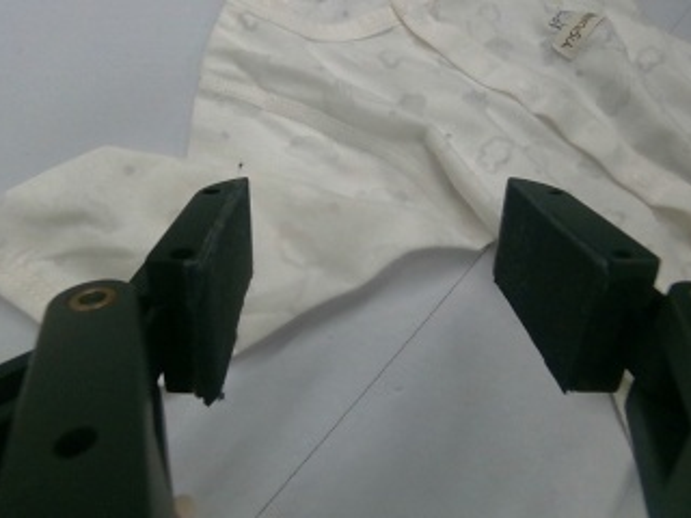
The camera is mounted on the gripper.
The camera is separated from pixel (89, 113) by 0.18m.
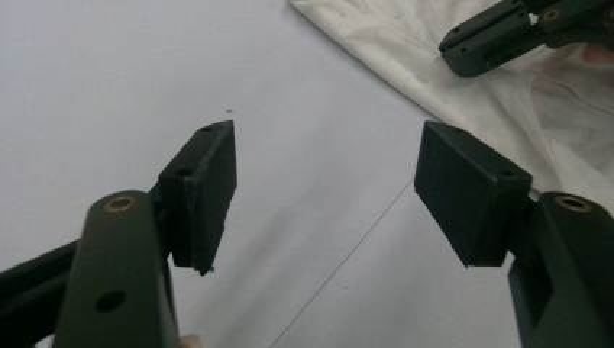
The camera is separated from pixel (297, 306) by 0.14m.
